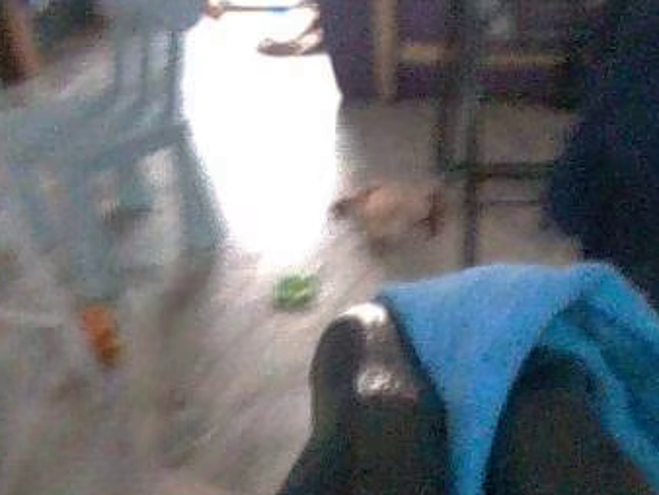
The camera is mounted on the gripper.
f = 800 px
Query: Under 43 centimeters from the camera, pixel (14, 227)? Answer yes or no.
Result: No.
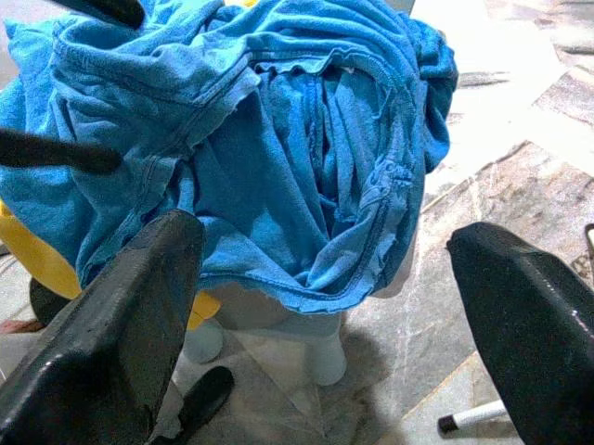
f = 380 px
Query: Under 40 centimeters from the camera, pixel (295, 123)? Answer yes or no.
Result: Yes.
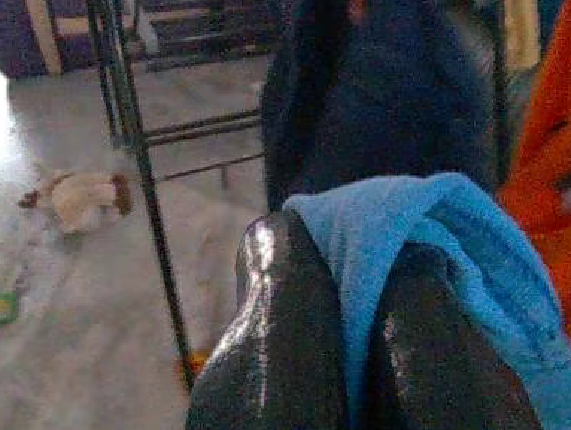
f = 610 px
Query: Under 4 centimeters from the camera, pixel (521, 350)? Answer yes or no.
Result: No.
